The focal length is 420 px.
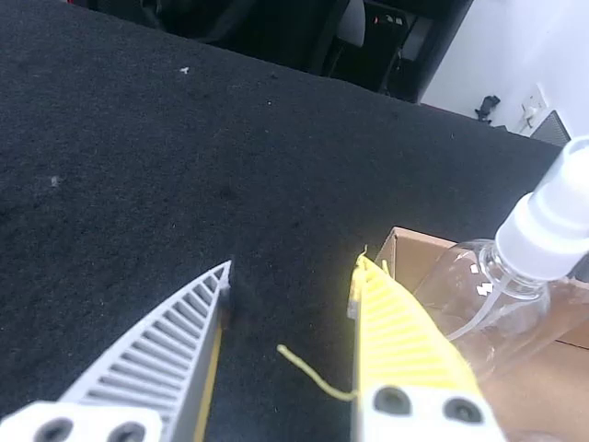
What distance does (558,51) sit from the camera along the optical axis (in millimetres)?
1036

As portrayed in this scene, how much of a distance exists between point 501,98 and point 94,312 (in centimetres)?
129.4

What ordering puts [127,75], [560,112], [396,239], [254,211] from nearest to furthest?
[396,239]
[254,211]
[127,75]
[560,112]

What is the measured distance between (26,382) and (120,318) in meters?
0.049

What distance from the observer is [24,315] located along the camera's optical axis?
0.704ft

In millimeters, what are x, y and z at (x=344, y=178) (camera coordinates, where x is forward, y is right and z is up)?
(348, 50, 31)

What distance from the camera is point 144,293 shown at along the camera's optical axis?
0.775 feet

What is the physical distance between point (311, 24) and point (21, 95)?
0.456 m

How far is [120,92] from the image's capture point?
1.236 ft

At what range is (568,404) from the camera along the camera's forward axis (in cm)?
23.1

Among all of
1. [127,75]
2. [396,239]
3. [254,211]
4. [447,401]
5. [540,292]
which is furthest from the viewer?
[127,75]

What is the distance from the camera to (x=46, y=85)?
364 mm

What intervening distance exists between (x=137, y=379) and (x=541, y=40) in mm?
1314

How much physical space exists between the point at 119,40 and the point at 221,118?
170 mm

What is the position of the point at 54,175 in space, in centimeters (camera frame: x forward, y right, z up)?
(28.8, -15.8, 2.7)

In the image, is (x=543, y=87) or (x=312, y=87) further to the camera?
(x=543, y=87)

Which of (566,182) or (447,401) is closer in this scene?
(447,401)

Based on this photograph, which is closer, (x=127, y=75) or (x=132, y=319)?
(x=132, y=319)

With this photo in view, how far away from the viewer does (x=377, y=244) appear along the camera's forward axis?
0.982 ft

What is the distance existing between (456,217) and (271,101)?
20.5 cm

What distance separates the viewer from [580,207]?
120 mm

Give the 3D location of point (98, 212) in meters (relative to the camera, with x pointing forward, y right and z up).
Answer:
(0.272, -0.121, 0.002)

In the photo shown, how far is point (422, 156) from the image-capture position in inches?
15.51
